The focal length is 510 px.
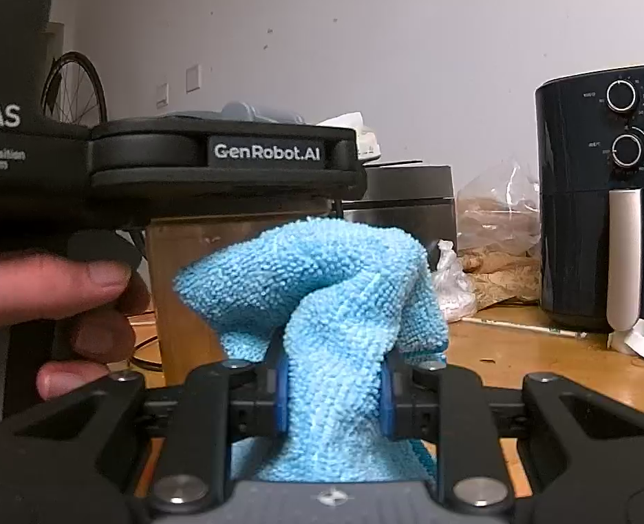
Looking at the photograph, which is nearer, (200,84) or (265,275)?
(265,275)

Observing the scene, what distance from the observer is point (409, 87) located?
1121 mm

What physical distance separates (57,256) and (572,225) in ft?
1.68

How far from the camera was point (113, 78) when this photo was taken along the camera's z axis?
2107mm

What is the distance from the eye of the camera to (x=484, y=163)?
102.3 centimetres

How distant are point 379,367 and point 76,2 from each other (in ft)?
10.05

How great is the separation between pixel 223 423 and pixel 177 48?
190.4cm

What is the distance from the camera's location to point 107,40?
213.1 centimetres

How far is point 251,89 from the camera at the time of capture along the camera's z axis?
147.7cm

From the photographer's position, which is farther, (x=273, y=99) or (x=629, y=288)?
(x=273, y=99)

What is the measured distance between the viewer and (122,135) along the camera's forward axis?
0.431 feet

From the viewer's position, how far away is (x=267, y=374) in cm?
10.2

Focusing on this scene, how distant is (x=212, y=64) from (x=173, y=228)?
1.57m

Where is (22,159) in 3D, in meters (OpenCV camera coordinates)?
(-0.079, -0.025, 0.116)

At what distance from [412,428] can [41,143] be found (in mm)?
115

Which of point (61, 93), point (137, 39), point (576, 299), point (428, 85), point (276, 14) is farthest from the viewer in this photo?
point (61, 93)

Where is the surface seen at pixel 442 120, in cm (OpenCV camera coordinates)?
(26.6, -30.8, 107.5)

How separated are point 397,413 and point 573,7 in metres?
1.03

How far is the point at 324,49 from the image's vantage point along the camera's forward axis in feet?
4.18

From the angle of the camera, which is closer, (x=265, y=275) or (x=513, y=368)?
(x=265, y=275)

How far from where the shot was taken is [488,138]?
100.6 cm

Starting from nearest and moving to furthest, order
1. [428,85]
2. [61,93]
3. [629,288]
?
[629,288] < [428,85] < [61,93]

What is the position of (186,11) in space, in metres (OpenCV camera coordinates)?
(-0.508, -0.913, 1.677)
